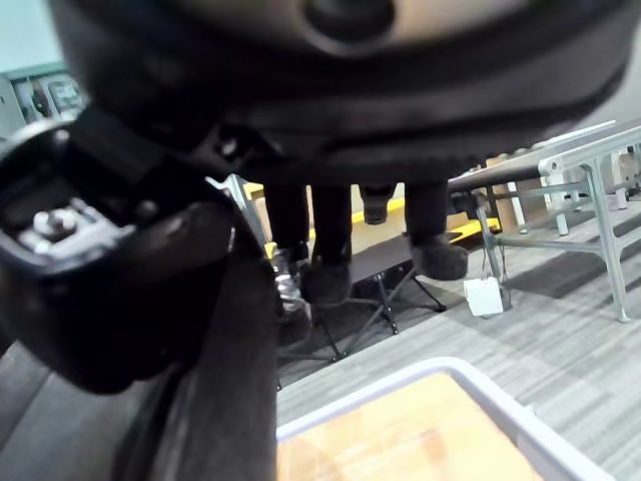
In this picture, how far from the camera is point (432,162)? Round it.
0.07 m

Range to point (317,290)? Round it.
0.11 m

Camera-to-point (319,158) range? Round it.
0.06 m

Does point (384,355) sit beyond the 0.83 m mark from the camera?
yes

